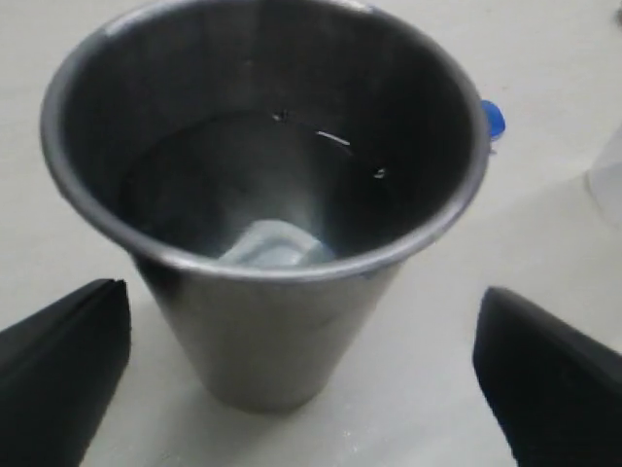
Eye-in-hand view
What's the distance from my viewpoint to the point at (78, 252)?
About 0.21 m from the camera.

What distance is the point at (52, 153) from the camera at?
0.08 m or so.

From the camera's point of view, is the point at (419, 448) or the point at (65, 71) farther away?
The point at (419, 448) sits farther back.

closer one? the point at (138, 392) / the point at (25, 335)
the point at (25, 335)

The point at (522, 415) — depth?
0.10 m.

